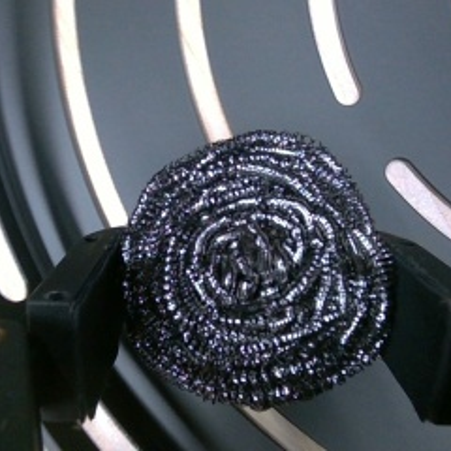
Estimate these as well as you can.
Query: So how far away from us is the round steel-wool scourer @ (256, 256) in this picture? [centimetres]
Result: 7.0 cm
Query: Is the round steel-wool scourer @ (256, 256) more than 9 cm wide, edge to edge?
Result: no
